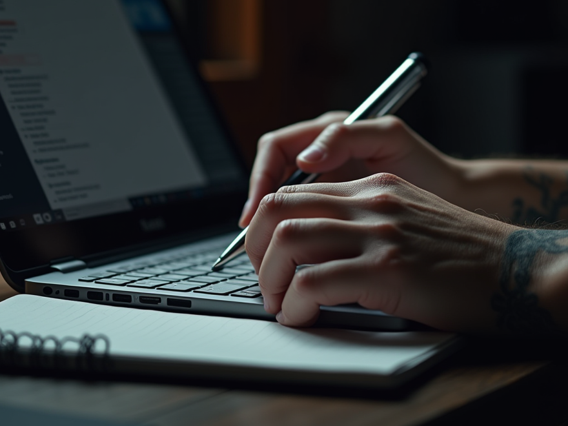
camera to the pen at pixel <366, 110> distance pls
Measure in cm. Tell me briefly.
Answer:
64.2 centimeters from the camera.
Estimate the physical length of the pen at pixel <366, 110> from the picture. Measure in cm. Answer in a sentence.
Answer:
That's around 14.5 centimeters.
